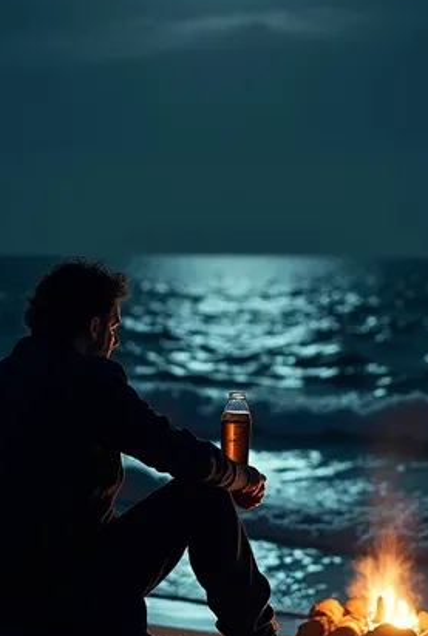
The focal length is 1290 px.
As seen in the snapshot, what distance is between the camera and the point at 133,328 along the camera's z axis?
47649mm

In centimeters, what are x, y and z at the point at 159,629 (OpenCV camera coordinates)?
(-27, 157, 660)

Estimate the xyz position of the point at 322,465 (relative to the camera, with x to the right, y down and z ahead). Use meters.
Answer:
(1.15, 1.57, 13.78)

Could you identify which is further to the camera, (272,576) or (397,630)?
(272,576)

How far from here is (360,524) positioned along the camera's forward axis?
31.6ft

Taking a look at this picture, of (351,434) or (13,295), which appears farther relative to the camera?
(13,295)

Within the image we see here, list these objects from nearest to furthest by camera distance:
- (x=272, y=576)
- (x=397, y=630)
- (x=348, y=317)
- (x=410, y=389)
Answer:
(x=397, y=630), (x=272, y=576), (x=410, y=389), (x=348, y=317)

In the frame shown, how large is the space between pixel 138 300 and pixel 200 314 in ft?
37.1

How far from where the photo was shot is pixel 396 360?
3547 centimetres

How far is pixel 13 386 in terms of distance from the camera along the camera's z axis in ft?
13.8

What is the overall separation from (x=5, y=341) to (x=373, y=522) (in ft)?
100

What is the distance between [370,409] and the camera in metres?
18.1

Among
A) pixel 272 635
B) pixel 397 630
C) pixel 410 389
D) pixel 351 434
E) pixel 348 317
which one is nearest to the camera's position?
pixel 272 635

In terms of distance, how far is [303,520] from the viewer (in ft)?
31.5

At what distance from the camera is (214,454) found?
4255mm

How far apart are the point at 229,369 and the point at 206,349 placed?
5.26 metres

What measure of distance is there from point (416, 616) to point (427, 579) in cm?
196

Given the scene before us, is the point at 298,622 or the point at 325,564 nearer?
the point at 298,622

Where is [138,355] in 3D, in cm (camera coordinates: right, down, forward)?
(-210, 105, 3582)

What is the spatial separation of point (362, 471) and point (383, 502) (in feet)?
7.99

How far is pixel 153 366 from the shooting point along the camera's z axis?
33.0 metres

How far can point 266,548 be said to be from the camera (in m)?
8.90

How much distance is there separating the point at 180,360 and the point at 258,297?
42276mm
